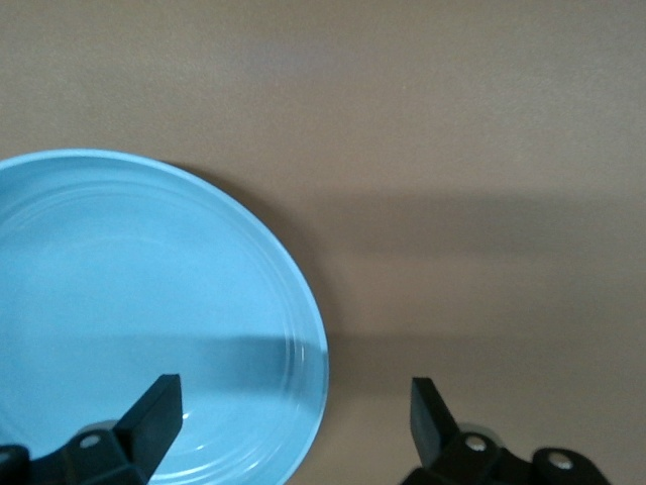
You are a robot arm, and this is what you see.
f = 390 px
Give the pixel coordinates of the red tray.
I can't tell, because I don't see any red tray.

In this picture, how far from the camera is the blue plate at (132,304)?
roughly 7.5 inches

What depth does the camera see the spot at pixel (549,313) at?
roughly 7.8 inches

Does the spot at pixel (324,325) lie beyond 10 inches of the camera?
no

